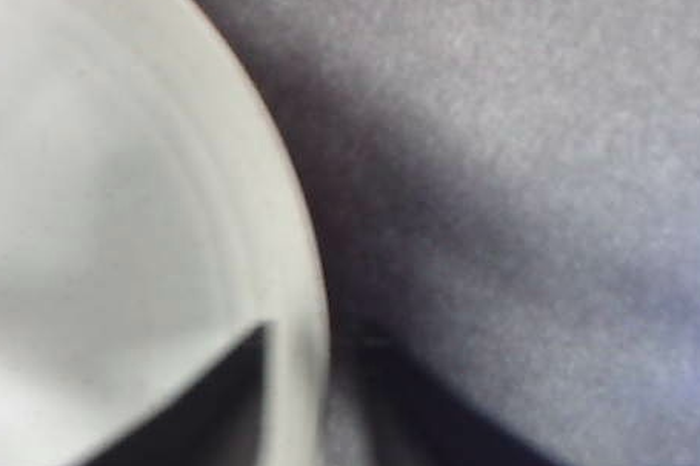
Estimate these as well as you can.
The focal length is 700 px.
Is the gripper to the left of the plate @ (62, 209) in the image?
no
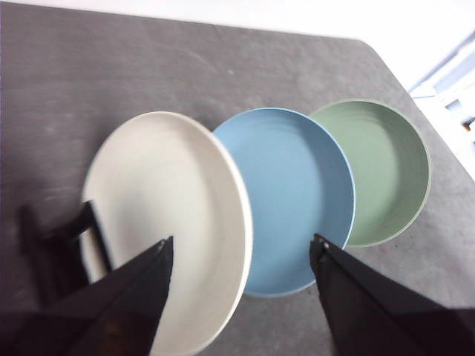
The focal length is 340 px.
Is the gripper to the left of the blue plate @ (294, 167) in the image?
yes
